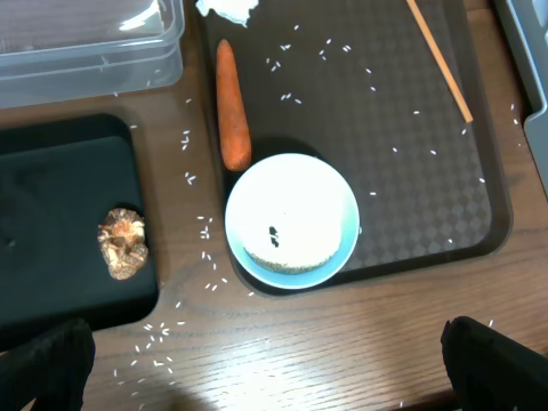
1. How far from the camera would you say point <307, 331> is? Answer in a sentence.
The z-distance from the camera to point <307, 331> is 0.367 meters.
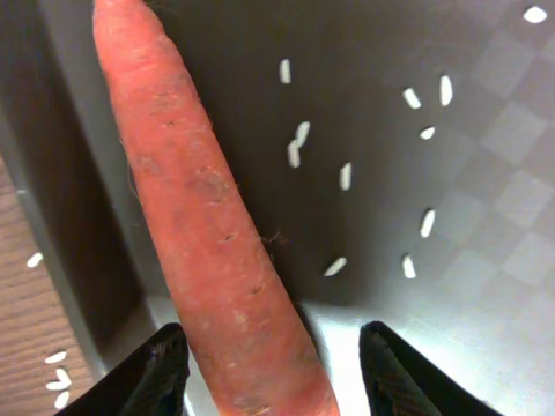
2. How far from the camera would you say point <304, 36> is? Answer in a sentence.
The z-distance from the camera to point <304, 36> is 0.093 meters.
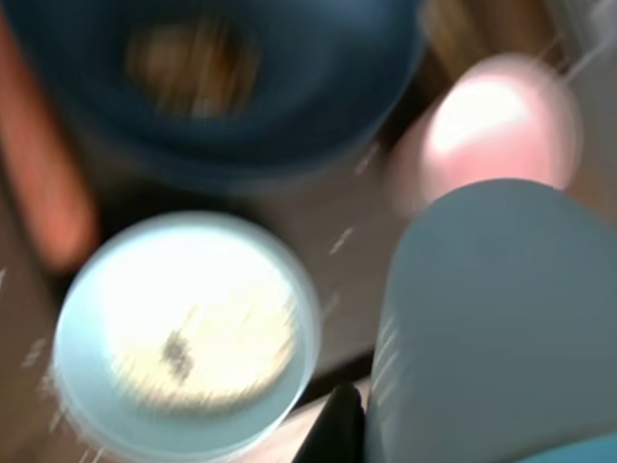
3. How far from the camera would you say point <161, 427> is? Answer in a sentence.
The z-distance from the camera to point <161, 427> is 0.257 meters.
